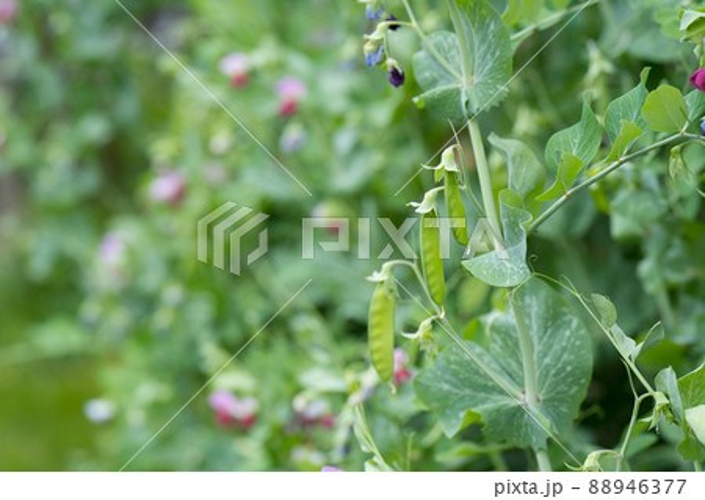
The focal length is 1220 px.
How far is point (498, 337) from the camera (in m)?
0.68
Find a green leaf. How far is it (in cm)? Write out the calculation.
Location: (506, 367)
Endpoints: (439, 416), (586, 331)
Size in the image = √((586 − 439)² + (416 − 331)²) = 170 px
Actual size ≈ 9.4 cm
Depth = focal length × actual size ÷ size in the image = 1220 × 9.4 ÷ 170 = 67.5 cm
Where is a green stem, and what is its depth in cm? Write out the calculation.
Location: (602, 176)
Endpoints: (528, 228), (693, 134)
Size in the image = √((693 − 528)² + (228 − 134)²) = 190 px
Actual size ≈ 9.6 cm
Depth = focal length × actual size ÷ size in the image = 1220 × 9.6 ÷ 190 = 61.6 cm
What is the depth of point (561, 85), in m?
0.98
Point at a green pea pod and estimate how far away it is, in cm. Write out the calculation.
Location: (383, 331)
Endpoints: (383, 281), (383, 380)
Size in the image = 380 − 281 = 99 px
Actual size ≈ 5.3 cm
Depth = focal length × actual size ÷ size in the image = 1220 × 5.3 ÷ 99 = 65.3 cm
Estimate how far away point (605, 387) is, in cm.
98.6
